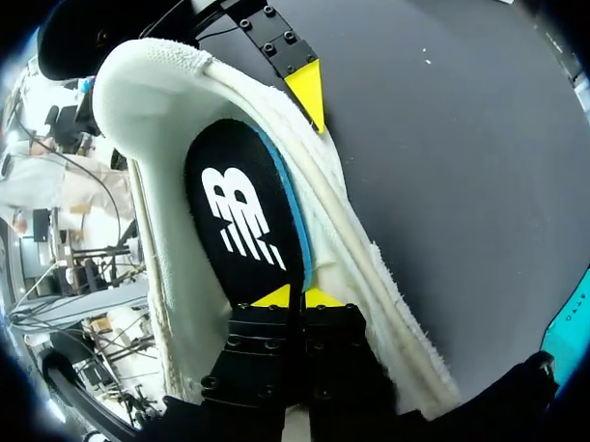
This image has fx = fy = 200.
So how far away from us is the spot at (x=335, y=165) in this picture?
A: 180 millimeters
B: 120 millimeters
B

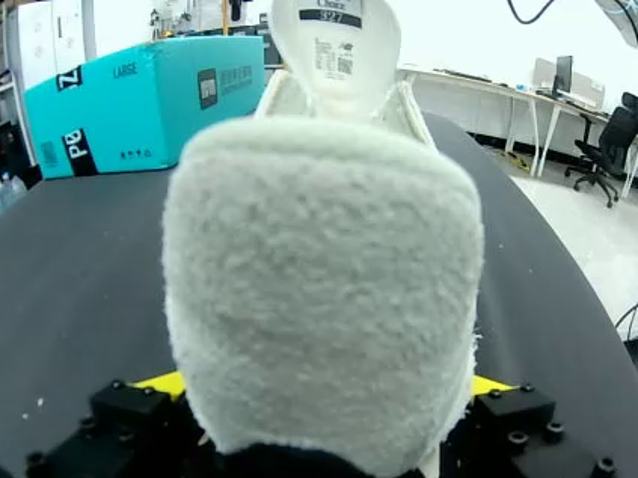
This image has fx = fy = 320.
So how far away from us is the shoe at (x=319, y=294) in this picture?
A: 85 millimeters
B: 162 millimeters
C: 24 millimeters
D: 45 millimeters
D

